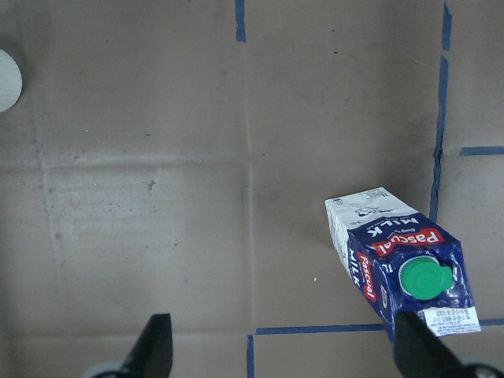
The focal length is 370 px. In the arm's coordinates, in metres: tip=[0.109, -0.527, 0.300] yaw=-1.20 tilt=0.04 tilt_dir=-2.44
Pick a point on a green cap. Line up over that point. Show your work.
Green cap: at (424, 279)
Going straight down, the gripper lands at: (260, 199)
Offset right in the picture ≈ 0.117 m
Offset up in the picture ≈ -0.030 m
Picture right, in the arm's axes = (cos(yaw), sin(yaw)) = (cos(-1.20), sin(-1.20)) = (0.362, -0.932)
Picture up, in the arm's axes = (-sin(yaw), cos(yaw)) = (0.932, 0.362)
Move = offset right × picture right + offset up × picture up = 0.117 × (0.362, -0.932) + (-0.030) × (0.932, 0.362) = (0.014, -0.120) m
New position = tip + move = (0.109, -0.527) + (0.014, -0.120) = (0.123, -0.647) m
Length of the move = √(0.014² + (-0.120)²) = 0.121 m
Already lined up (within 0.02 m)? 0.121 ≥ 0.02, so no
